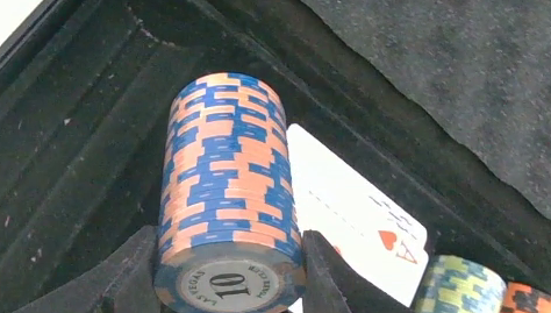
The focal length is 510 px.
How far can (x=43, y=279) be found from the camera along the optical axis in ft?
0.57

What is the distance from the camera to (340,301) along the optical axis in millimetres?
89

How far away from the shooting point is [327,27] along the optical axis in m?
0.23

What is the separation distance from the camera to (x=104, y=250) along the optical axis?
186mm

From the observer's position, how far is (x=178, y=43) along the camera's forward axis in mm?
221

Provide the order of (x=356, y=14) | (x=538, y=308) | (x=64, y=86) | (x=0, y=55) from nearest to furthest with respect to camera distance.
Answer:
1. (x=0, y=55)
2. (x=64, y=86)
3. (x=356, y=14)
4. (x=538, y=308)

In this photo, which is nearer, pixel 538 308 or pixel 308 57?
pixel 308 57

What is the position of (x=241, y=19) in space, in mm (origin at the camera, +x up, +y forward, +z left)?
(57, 211, 15)

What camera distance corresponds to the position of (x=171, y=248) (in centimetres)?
12.4

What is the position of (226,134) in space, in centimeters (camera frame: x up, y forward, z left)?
(0.6, 14.5, 1.4)

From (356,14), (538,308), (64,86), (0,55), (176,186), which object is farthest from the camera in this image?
(538,308)

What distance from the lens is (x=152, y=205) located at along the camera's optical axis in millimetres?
203

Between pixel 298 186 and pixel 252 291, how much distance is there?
0.298 feet

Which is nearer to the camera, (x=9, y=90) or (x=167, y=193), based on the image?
(x=167, y=193)

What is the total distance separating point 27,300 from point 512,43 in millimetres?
213

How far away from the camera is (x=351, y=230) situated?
0.747ft

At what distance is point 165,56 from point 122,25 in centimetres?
2.2

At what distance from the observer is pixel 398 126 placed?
0.773 ft

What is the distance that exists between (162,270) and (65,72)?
0.348ft

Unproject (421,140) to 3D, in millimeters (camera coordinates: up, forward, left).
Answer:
(7, 240, -68)

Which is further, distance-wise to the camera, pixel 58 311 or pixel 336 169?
pixel 336 169

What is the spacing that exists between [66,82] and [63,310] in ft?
0.44

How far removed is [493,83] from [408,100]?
37mm
